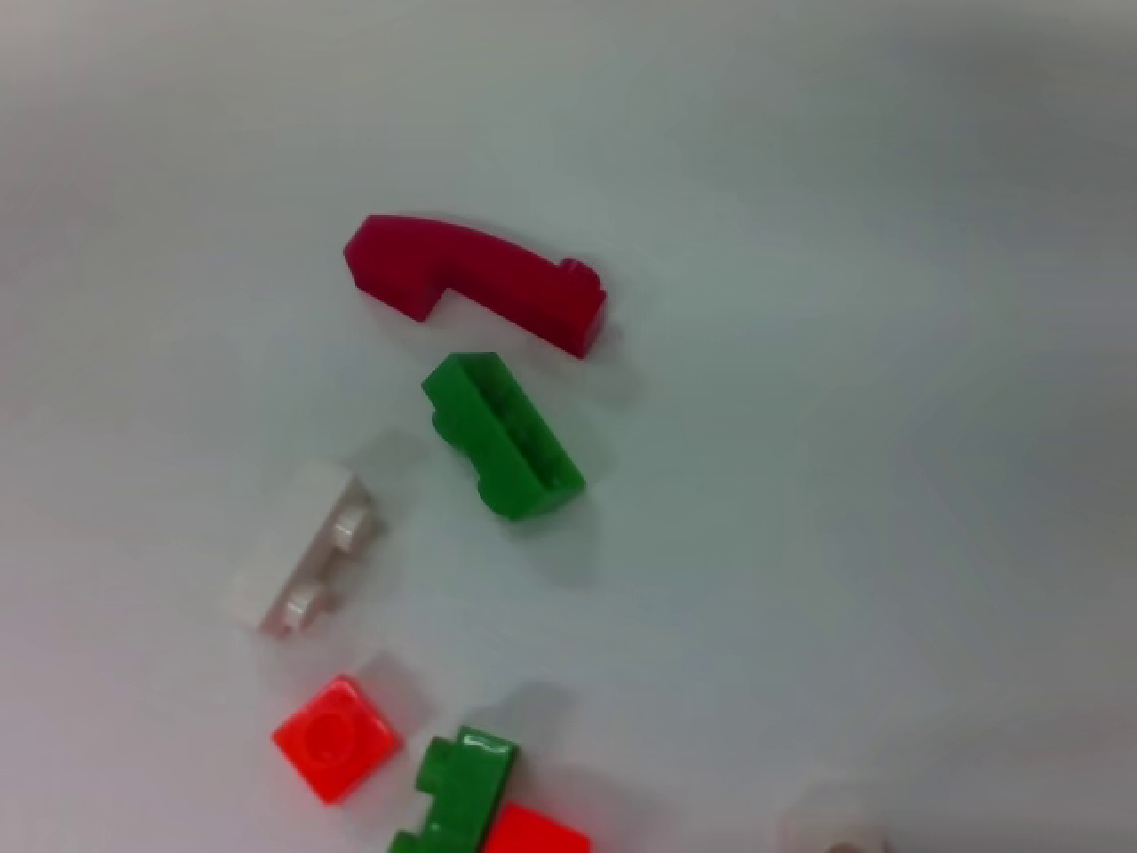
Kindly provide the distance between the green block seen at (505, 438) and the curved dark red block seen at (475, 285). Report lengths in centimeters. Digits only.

3.4

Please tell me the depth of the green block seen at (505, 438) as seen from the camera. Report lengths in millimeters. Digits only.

192

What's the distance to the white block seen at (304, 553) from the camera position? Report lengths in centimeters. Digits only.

18.6

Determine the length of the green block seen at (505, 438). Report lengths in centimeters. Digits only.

3.4

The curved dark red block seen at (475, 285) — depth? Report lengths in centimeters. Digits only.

20.7

